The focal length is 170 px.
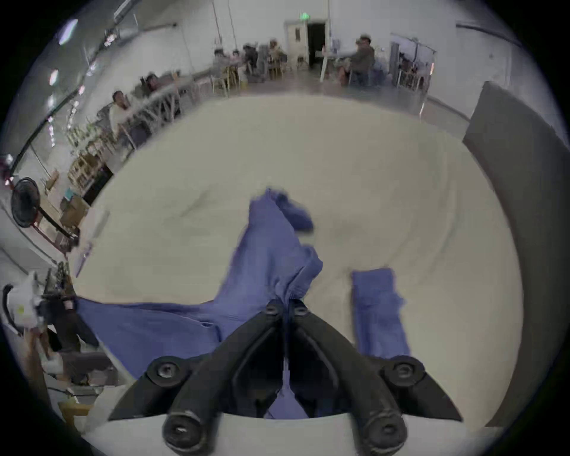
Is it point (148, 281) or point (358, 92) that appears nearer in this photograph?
point (148, 281)

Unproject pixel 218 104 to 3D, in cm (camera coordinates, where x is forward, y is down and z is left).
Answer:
(84.7, -79.9, 42.9)

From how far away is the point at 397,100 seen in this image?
2.546 meters

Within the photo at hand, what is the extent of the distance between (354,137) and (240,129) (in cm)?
41.4

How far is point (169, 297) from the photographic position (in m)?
0.258

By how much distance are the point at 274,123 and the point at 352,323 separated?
661mm

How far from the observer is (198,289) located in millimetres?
265

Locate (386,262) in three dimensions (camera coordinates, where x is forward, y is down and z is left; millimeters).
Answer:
(262, 61, -181)

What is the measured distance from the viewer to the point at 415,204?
12.65 inches

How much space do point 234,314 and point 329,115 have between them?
74.0 cm

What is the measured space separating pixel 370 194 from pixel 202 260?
37.8 centimetres

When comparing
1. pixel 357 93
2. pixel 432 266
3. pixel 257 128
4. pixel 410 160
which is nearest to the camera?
pixel 432 266

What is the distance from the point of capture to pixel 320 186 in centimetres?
36.4

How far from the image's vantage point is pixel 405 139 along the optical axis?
0.483 metres

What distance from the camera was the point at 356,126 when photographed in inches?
20.66

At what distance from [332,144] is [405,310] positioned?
46.1 centimetres

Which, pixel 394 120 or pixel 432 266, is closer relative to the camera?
pixel 432 266

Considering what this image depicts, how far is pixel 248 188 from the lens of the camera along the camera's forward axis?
38.0 cm

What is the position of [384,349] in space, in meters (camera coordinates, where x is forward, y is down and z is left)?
(0.138, 0.139, -0.114)

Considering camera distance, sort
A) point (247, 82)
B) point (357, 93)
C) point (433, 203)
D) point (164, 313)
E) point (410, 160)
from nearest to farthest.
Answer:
1. point (164, 313)
2. point (433, 203)
3. point (410, 160)
4. point (357, 93)
5. point (247, 82)

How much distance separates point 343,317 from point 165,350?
0.267 meters

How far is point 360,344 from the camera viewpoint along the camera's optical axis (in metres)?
0.151
